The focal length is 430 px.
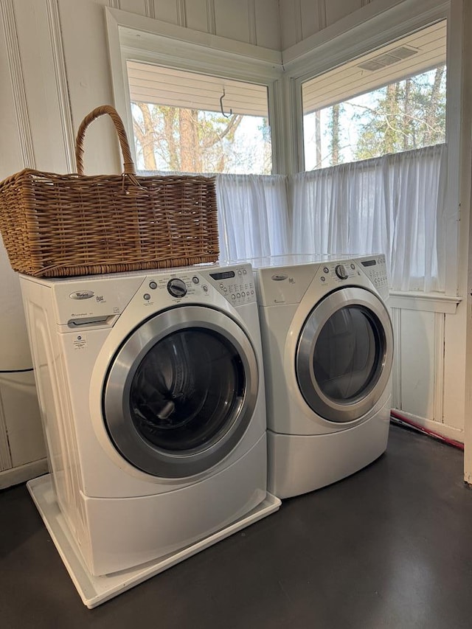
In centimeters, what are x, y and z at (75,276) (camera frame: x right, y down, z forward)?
(-51, -12, 136)

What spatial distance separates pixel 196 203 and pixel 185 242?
142 millimetres

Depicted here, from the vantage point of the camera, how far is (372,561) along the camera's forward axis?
1370 mm

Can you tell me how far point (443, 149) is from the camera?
1.92 metres

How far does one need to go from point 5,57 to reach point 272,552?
2.17 metres

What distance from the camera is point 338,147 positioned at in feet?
8.12

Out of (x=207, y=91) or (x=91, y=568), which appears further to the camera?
(x=207, y=91)

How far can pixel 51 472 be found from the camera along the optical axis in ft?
5.74

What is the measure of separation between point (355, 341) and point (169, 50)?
1757 mm

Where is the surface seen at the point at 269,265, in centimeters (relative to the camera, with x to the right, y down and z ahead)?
(13, -19, 168)

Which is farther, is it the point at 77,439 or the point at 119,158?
the point at 119,158

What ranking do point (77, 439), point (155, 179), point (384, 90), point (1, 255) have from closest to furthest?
point (77, 439) < point (155, 179) < point (1, 255) < point (384, 90)

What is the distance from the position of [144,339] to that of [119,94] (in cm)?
143

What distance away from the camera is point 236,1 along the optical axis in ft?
7.83

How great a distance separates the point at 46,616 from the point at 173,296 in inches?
39.2

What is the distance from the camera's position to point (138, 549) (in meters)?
1.35

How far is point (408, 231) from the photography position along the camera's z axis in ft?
6.86

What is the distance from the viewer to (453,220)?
6.33 ft

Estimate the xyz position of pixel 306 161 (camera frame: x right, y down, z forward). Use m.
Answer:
(0.44, -0.96, 2.71)

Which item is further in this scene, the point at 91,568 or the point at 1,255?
the point at 1,255

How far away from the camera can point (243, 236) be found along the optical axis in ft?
8.23

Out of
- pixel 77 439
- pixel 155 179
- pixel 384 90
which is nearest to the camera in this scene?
pixel 77 439

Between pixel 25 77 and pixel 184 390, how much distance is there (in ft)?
4.95
